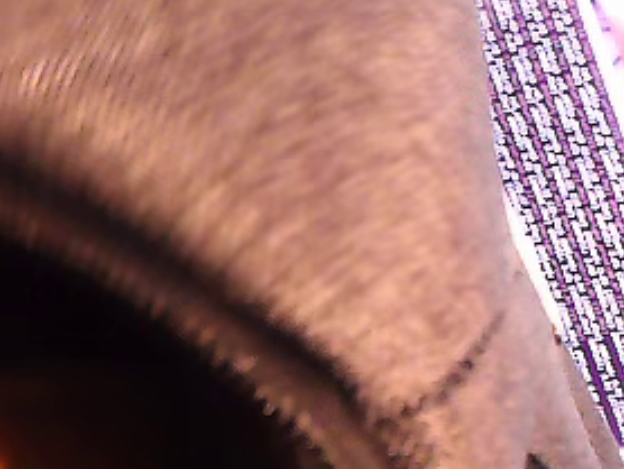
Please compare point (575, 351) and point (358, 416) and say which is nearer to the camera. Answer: point (358, 416)
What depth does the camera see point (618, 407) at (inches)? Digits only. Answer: 22.2
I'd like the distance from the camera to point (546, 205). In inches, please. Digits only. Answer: 22.1
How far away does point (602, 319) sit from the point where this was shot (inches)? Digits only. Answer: 22.0
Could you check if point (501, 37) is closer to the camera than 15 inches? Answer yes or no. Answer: no
